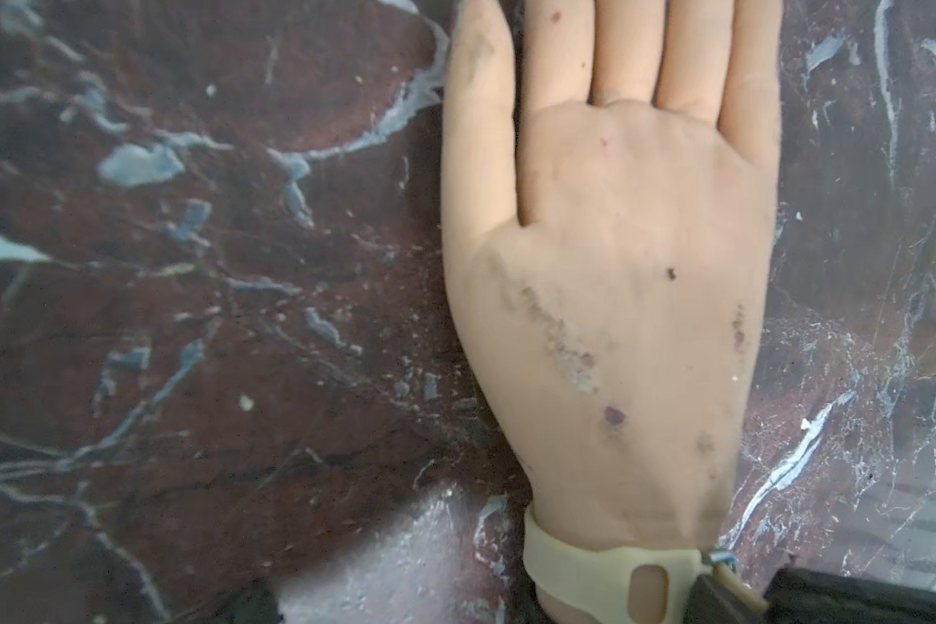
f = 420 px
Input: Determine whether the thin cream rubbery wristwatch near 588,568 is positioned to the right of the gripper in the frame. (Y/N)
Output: Y
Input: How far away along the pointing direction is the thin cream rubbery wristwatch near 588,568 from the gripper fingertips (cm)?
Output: Along the gripper's pointing direction, the thin cream rubbery wristwatch near 588,568 lies ahead of the fingertips by 0.8 centimetres.
